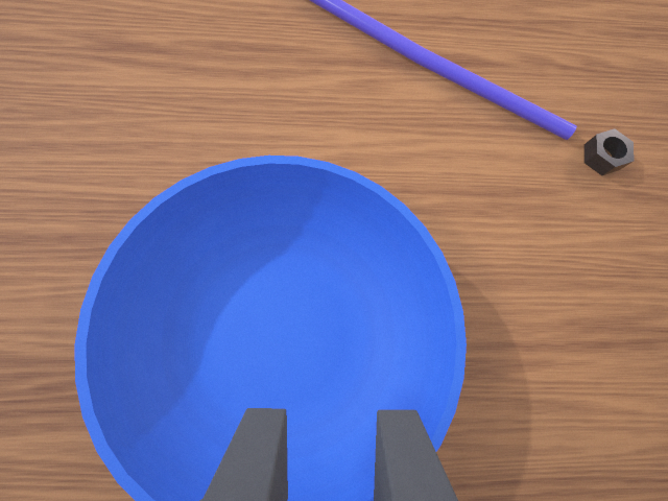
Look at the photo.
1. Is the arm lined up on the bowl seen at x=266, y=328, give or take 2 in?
yes
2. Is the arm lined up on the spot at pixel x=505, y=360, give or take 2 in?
no
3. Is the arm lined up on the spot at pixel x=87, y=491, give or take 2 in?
no
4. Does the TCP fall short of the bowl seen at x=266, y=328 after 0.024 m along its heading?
yes
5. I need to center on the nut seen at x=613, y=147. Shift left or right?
right
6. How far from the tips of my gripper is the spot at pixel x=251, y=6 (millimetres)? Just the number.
189
